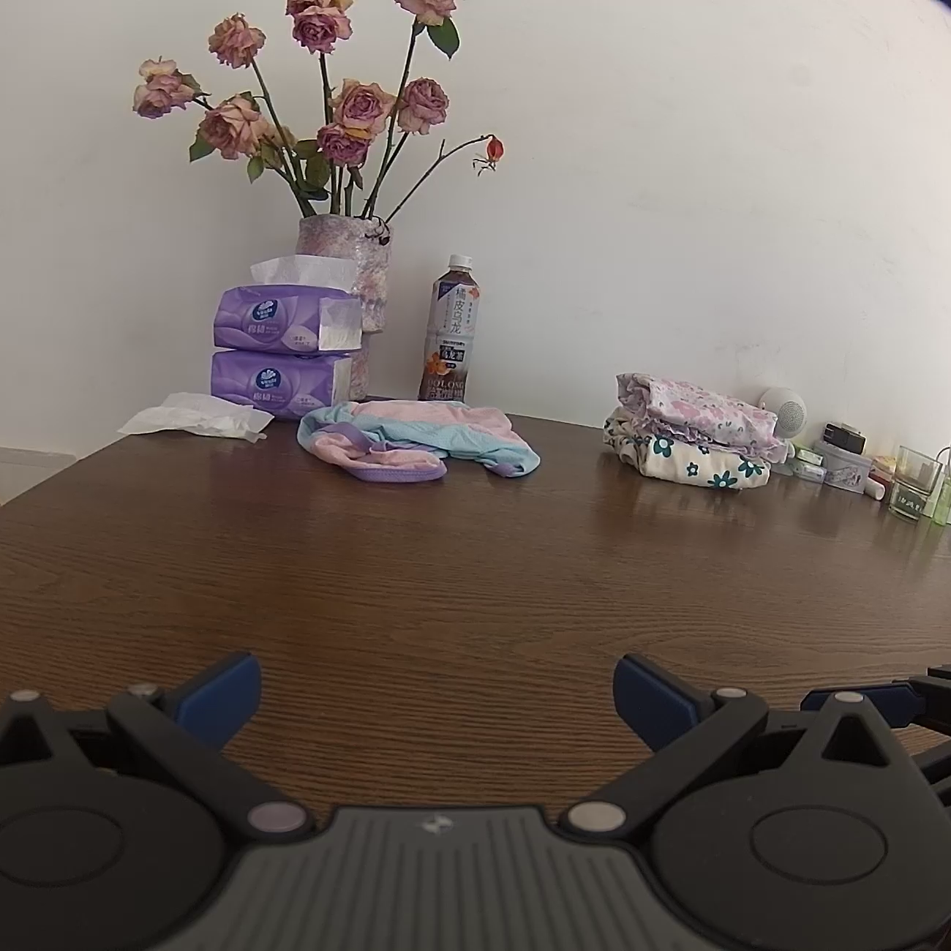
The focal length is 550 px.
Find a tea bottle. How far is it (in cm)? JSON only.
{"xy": [451, 330], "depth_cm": 67.4}
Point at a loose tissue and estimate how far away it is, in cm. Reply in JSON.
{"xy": [193, 421], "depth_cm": 48.0}
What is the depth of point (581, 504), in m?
0.428
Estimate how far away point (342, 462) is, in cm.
41.3
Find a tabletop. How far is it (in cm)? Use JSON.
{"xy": [439, 586], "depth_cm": 27.8}
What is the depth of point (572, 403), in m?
0.773
